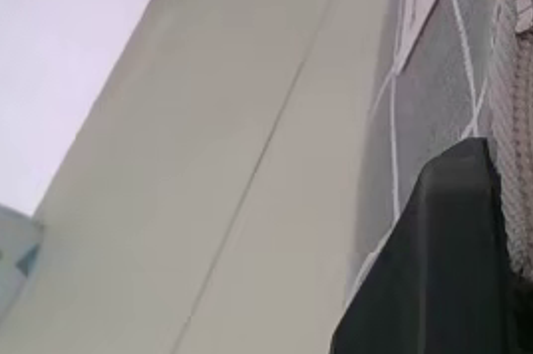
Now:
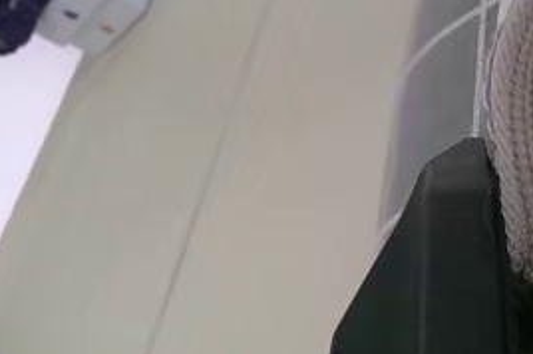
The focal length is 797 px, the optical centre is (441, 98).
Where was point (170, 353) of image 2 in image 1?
[239, 249]
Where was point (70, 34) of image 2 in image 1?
out of view
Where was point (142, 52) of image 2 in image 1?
out of view
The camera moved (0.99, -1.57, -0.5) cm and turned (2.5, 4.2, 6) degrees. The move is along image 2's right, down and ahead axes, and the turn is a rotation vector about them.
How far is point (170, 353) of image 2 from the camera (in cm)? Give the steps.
Match in image 1: (239, 249)
Lens distortion: small
Corrected for the turn = (239, 249) rotated by (-2.5, -4.2, -6) degrees = (193, 313)
Parallax in y = 313 − 353 = -40 px
Pixels from centre = 313 − 98 = 215 px
Depth = (focal length × move down − pixels from centre × move ahead) / parallax = (797 × (-1.57) − 215 × (-0.5)) / (-40) = (-1251.29 − (-107.5)) / (-40) = -1143.79 / (-40) = 28.6 cm
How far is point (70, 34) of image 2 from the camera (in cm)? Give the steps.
Match in image 1: out of view, so can't triangulate
Estimated depth ≈ 57.5 cm
